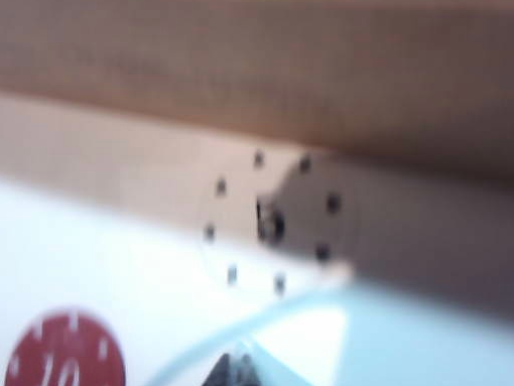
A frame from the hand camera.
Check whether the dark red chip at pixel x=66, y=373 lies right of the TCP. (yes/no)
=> no
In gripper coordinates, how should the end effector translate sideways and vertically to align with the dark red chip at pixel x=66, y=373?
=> 46 mm to the left, then 24 mm down
